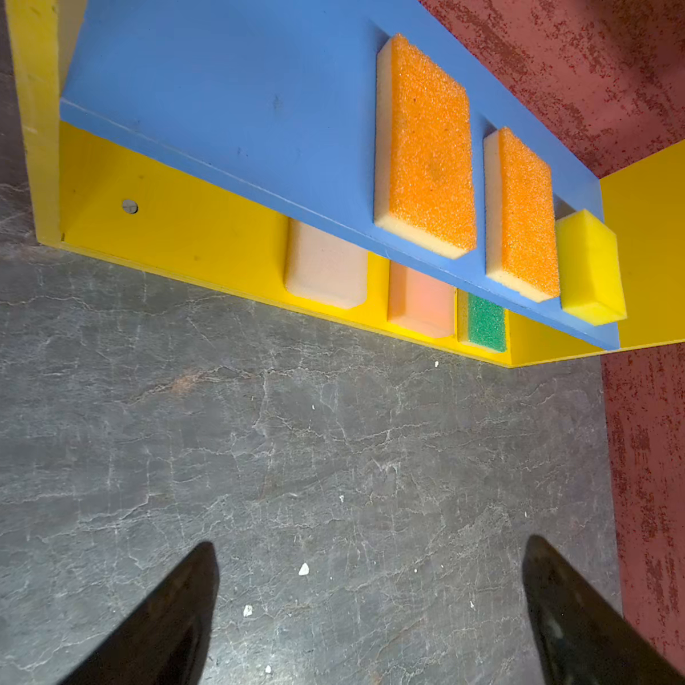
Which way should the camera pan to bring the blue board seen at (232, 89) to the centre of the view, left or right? Left
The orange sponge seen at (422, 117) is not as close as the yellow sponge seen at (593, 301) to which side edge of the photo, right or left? Right
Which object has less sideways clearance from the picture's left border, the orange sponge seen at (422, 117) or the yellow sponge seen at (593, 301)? The orange sponge
